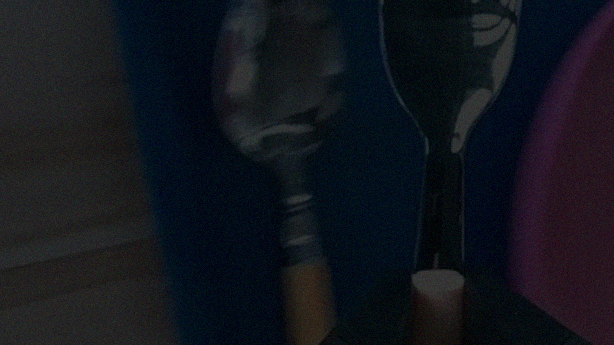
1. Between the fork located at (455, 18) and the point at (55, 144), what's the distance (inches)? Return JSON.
{"result_in": 5.0}
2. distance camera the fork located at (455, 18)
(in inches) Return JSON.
{"result_in": 3.8}
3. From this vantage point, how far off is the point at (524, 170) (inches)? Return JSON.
{"result_in": 7.9}
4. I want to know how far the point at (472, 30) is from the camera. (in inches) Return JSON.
{"result_in": 3.7}
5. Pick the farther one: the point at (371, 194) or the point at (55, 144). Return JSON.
{"result": "point at (371, 194)"}
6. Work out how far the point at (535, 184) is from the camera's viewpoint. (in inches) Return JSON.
{"result_in": 7.5}
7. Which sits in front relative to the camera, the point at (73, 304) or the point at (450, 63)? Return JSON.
{"result": "point at (450, 63)"}
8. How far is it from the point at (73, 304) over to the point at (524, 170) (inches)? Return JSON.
{"result_in": 6.6}
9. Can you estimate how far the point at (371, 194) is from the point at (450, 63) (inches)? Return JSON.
{"result_in": 4.5}
